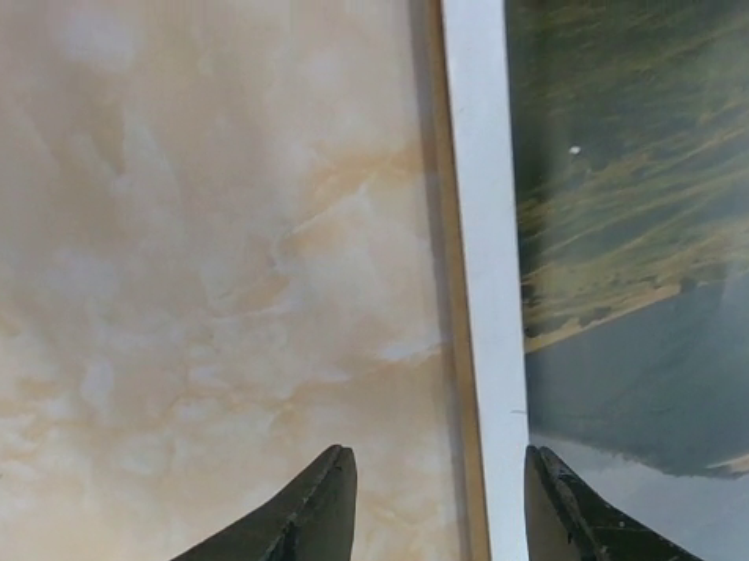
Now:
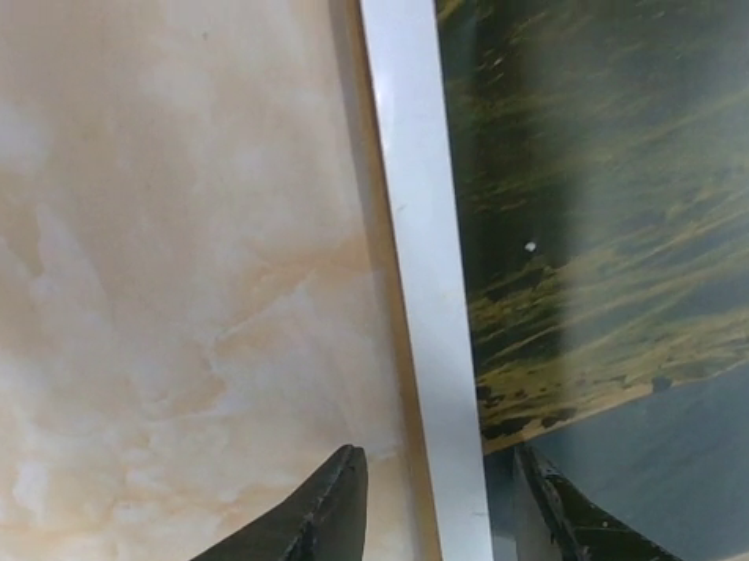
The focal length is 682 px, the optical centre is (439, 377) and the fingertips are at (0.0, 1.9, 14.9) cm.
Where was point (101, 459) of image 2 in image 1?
[166, 356]
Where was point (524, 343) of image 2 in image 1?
[566, 243]
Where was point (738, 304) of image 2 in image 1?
out of view
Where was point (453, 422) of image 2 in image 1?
[498, 321]
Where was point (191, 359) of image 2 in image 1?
[257, 256]
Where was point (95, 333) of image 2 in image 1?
[168, 231]
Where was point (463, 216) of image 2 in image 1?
[515, 120]
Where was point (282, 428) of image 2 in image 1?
[338, 326]
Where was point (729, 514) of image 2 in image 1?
[746, 412]
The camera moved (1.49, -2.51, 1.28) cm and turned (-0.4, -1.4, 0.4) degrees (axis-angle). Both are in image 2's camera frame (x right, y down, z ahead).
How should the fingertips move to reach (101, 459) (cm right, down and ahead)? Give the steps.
Same point in image 1: (166, 356)
Lens distortion: small
Without the rotation = (166, 356) rotated by (0.4, 1.4, -0.4) degrees = (185, 353)
Disparity in y = 353 - 459 = -106 px
Pixels from centre = 353 - 377 = -24 px
Depth = (focal length × move down - pixels from centre × move ahead) / disparity = (682 × (-2.51) - (-24) × 1.28) / (-106) = (-1711.82 - (-30.72)) / (-106) = -1681.1 / (-106) = 15.9 cm
Right of the camera = (x - centre x) × depth / focal length = (101 - 439) × 15.9 / 682 = -7.9 cm
Down from the camera = (y - centre y) × depth / focal length = (459 - 377) × 15.9 / 682 = 1.9 cm
From the fingertips = (right, down, depth) - fingertips = (-7.9, 1.9, 15.9) - (0.0, 1.9, 14.9) = (-7.9, 0.0, 1.0) cm
Would the fingertips close on that exact spot? no
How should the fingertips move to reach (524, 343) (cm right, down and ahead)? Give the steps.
Same point in image 1: (566, 243)
Lens distortion: small
Without the rotation = (566, 243) rotated by (0.4, 1.4, -0.4) degrees = (583, 236)
Disparity in y = 236 - 343 = -107 px
Pixels from centre = 236 - 377 = -141 px
Depth = (focal length × move down - pixels from centre × move ahead) / disparity = (682 × (-2.51) - (-141) × 1.28) / (-107) = (-1711.82 - (-180.48)) / (-107) = -1531.34 / (-107) = 14.3 cm
Right of the camera = (x - centre x) × depth / focal length = (524 - 439) × 14.3 / 682 = 1.8 cm
Down from the camera = (y - centre y) × depth / focal length = (343 - 377) × 14.3 / 682 = -0.7 cm
From the fingertips = (right, down, depth) - fingertips = (1.8, -0.7, 14.3) - (0.0, 1.9, 14.9) = (1.8, -2.6, -0.6) cm
Would the fingertips close on that exact spot? no
